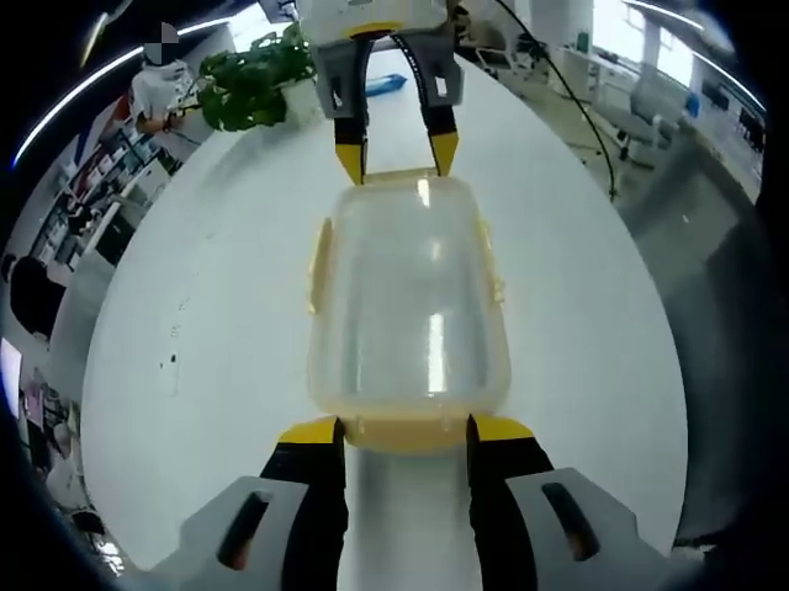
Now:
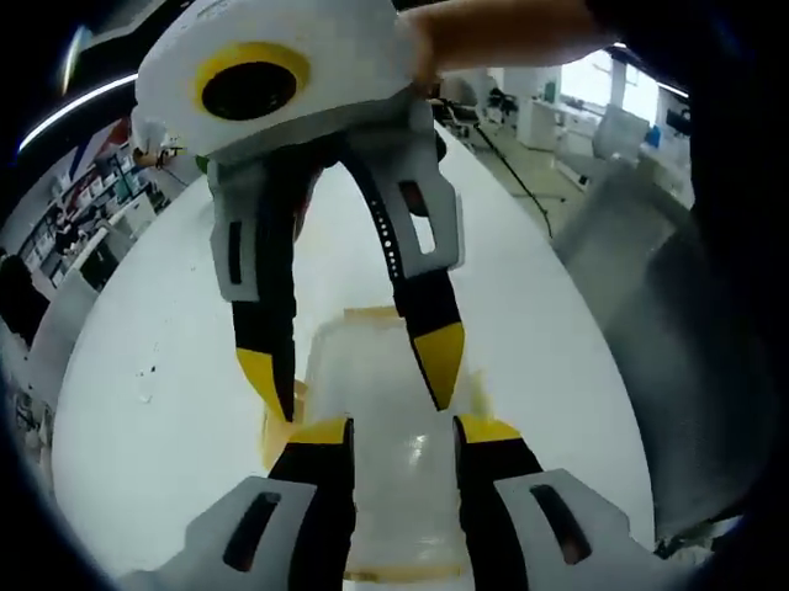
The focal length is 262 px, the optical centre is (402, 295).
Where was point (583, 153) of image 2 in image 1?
[621, 107]
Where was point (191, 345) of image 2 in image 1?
[213, 328]
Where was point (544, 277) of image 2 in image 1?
[617, 251]
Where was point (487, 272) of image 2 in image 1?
[562, 239]
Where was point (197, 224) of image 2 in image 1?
[212, 183]
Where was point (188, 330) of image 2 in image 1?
[208, 310]
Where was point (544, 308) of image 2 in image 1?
[620, 288]
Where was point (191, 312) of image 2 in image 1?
[210, 286]
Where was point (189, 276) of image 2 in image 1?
[205, 243]
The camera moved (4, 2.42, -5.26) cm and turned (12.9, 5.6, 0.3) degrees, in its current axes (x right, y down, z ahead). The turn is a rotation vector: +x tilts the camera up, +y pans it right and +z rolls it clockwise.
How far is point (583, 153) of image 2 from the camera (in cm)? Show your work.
Match in image 1: (621, 107)
Lens distortion: too large to triangulate
Estimated depth ≈ 153.3 cm
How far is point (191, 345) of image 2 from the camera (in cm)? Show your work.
Match in image 1: (213, 328)
Lens distortion: too large to triangulate
Estimated depth ≈ 26.2 cm
